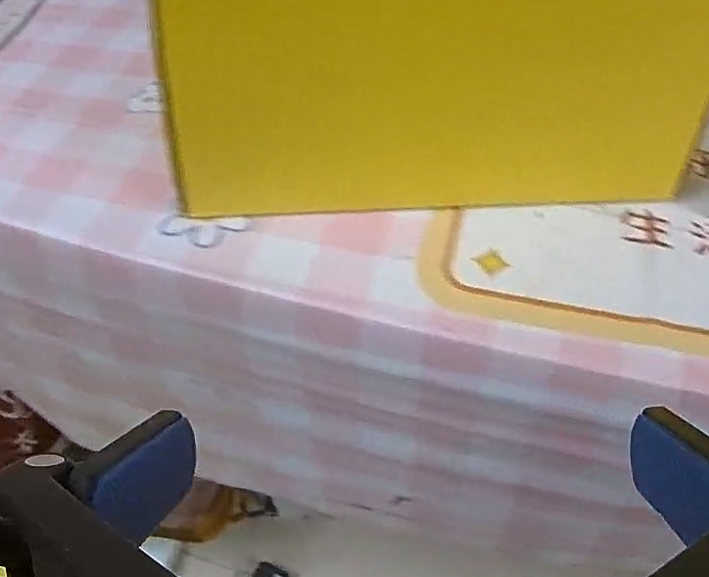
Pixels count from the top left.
In this photo, does the spot at pixel (462,169) lie less than 50 cm from the point the shot was taken from?
yes
In terms of distance to the camera, which is greater: the spot at pixel (291,385) or the spot at pixel (114,39)?
The spot at pixel (114,39) is further.
How far back from the lens is the spot at pixel (548,516)? No need to be exact.
Roughly 34 cm from the viewpoint.
Depth estimate for the spot at pixel (443,95), please. No need to be exact.
It's roughly 28 cm from the lens.
How much distance lies between the spot at pixel (452,112) and the spot at pixel (462,169), point to point? No need to be exact.
Just about 3 cm.
How far from the camera would you say the spot at pixel (452,112) is? No need to be exact.
It's about 29 cm away.
